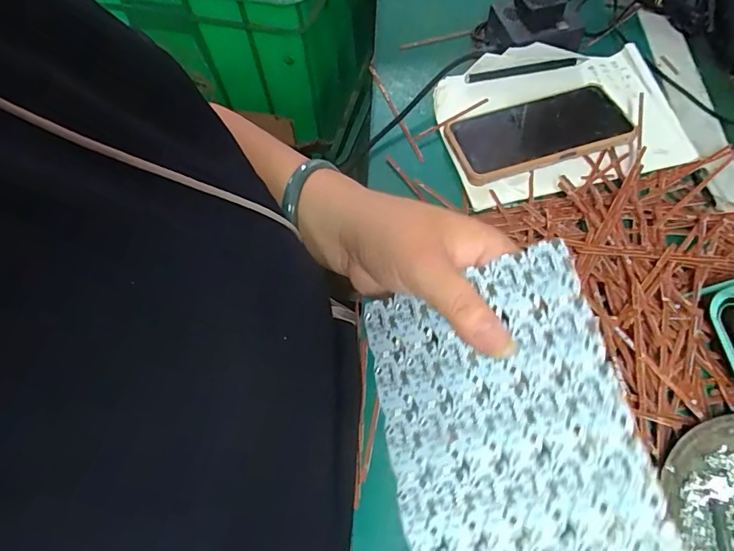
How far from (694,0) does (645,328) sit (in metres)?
0.428

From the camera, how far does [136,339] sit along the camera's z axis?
1.049 feet

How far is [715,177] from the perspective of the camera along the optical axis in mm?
412

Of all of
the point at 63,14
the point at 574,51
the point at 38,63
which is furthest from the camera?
the point at 574,51

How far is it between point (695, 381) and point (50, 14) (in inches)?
17.17

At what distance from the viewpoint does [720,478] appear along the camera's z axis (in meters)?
0.302

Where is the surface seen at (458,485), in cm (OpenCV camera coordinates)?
(4.1, 9.4, 21.0)

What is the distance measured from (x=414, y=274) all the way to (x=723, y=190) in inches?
14.15

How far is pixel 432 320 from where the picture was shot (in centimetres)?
23.7

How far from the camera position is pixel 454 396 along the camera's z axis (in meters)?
0.222

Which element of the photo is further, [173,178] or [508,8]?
[508,8]

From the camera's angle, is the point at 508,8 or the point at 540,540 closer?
the point at 540,540

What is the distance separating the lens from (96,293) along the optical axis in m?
0.308

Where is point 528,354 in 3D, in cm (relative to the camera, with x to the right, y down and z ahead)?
(7.3, 3.6, 21.1)

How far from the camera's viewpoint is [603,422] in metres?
0.191

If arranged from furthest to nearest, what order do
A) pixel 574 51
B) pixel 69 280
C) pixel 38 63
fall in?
1. pixel 574 51
2. pixel 69 280
3. pixel 38 63

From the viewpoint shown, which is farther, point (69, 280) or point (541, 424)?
point (69, 280)

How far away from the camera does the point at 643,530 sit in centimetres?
17.5

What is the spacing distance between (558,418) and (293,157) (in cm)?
22.2

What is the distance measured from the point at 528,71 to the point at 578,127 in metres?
0.100

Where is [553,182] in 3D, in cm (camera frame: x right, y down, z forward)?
(16.7, -8.3, 41.7)

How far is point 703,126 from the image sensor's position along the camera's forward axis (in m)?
0.448

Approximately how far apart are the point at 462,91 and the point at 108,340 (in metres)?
0.396
